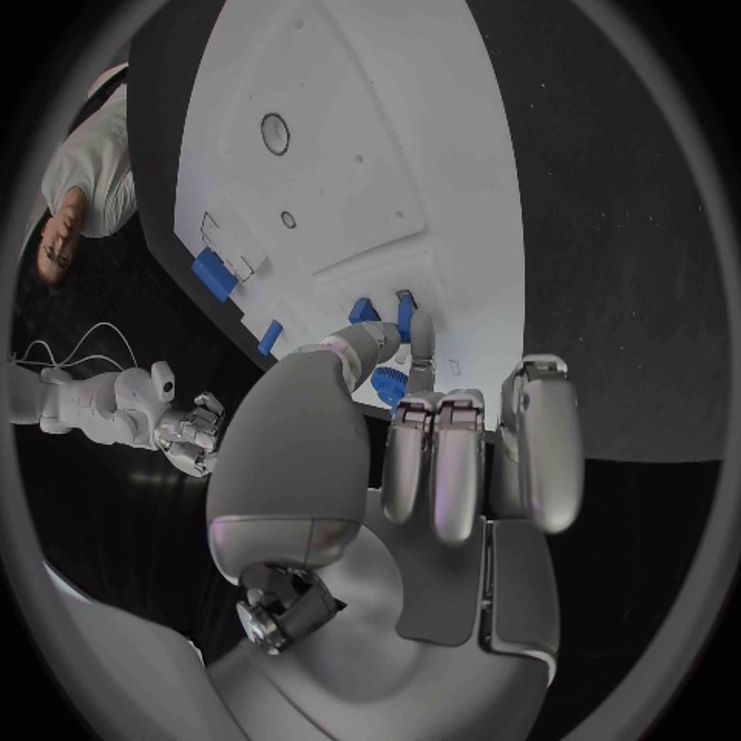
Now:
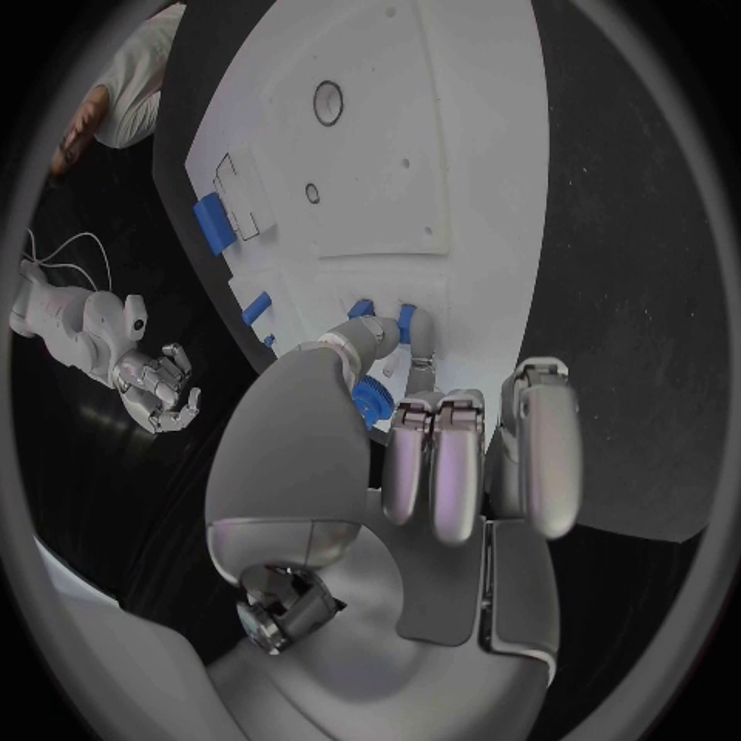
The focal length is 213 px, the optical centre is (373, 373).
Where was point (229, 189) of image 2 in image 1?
[217, 241]
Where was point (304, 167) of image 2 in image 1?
[274, 198]
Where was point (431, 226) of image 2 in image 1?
[401, 208]
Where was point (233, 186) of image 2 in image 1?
[220, 237]
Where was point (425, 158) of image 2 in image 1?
[375, 146]
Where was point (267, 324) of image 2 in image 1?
[284, 347]
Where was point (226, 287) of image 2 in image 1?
[241, 326]
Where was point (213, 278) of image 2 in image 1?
[228, 322]
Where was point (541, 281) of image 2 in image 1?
[528, 222]
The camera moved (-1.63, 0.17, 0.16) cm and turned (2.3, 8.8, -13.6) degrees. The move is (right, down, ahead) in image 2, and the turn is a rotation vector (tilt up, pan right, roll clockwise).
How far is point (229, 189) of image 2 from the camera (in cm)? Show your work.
Match in image 1: (217, 241)
Lens distortion: too large to triangulate
Estimated depth ≈ 14.1 cm
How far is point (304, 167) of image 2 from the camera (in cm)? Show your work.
Match in image 1: (274, 198)
Lens distortion: too large to triangulate
Estimated depth ≈ 11.1 cm
